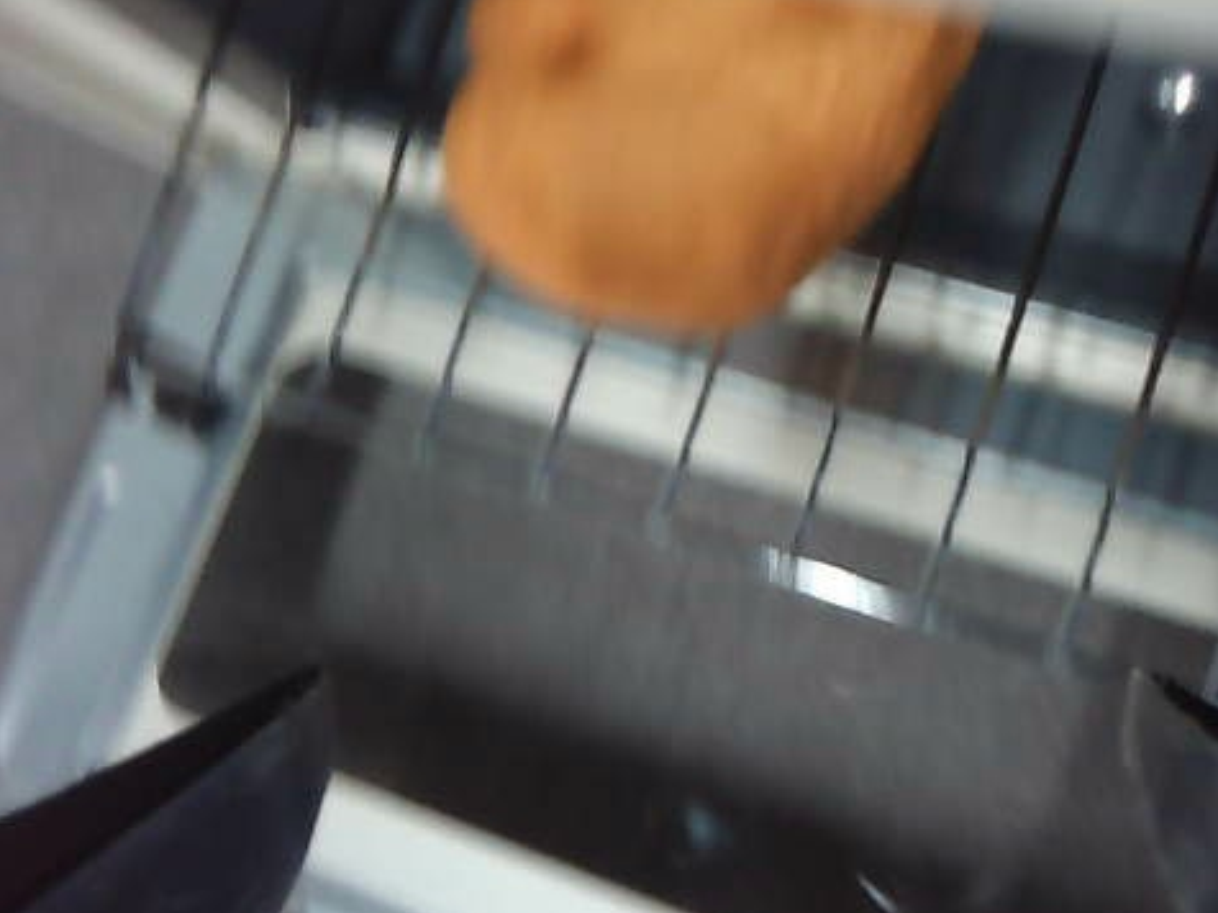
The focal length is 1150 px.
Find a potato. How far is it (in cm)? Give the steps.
Position in the image: (685, 121)
Endpoints: (456, 95), (898, 189)
Size in pixels = sqrt((898 - 456)^2 + (189 - 95)^2) = 452 px
Actual size: about 6.0 cm
Depth = focal length * actual size / size in pixels = 1150 * 6.0 / 452 = 15.3 cm
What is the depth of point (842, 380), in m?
0.273
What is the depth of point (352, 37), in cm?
23.7
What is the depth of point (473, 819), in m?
0.278
